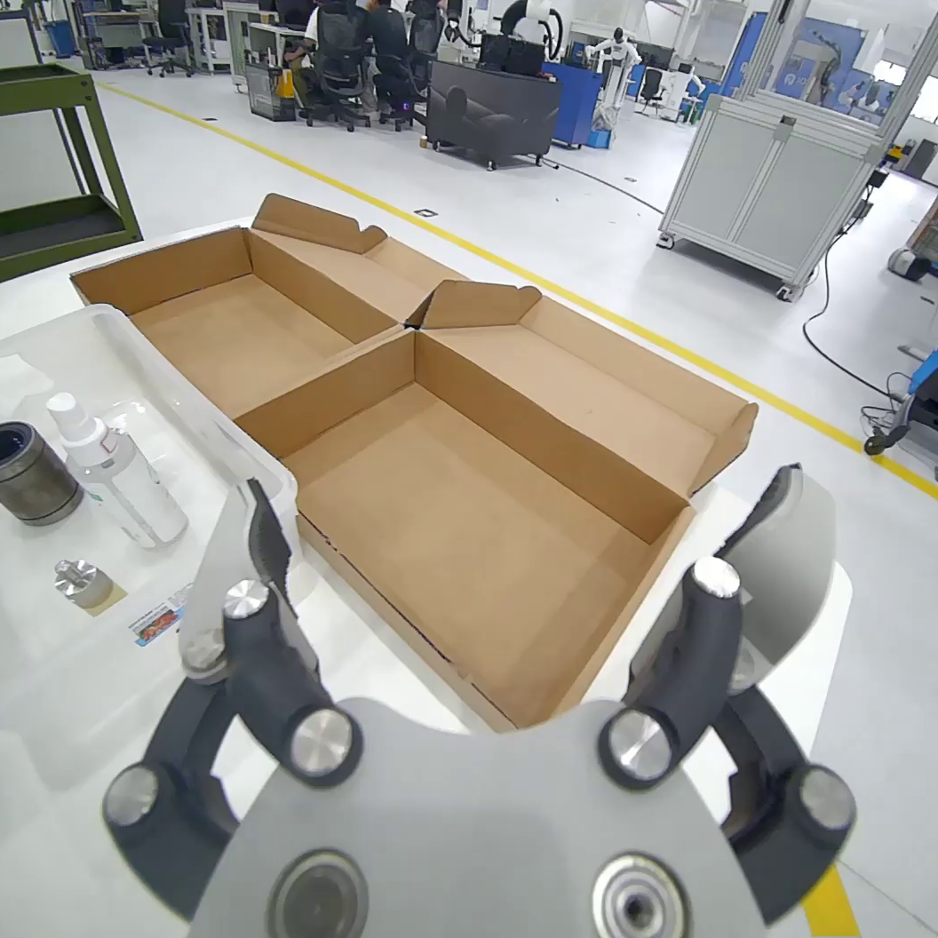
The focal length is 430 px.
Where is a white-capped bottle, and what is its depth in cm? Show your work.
Position in the image: (106, 460)
Edges: (85, 490), (138, 448)
Size in the image = sqrt((138 - 85)^2 + (490 - 448)^2) = 68 px
Actual size ≈ 4.0 cm
Distance from the camera = focal length * actual size / size in the image = 430 * 4.0 / 68 = 25.3 cm
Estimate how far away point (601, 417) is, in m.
0.41
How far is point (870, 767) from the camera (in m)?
0.80
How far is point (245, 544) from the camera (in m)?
0.10
